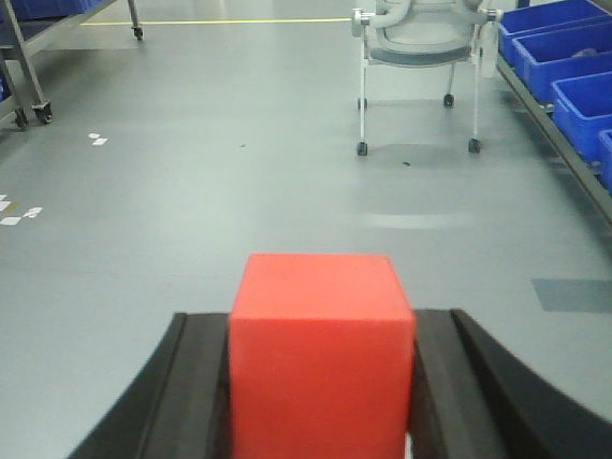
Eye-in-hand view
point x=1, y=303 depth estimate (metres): 1.7
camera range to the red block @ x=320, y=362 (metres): 0.1
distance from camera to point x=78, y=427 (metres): 1.3
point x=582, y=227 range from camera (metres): 1.8
